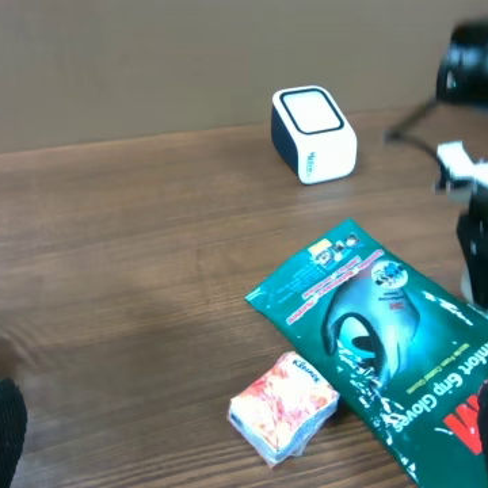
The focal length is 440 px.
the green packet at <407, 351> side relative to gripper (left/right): right
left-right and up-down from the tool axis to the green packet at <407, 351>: right 0.12 metres / down 0.16 metres
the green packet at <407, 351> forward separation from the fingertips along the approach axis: 0.21 metres
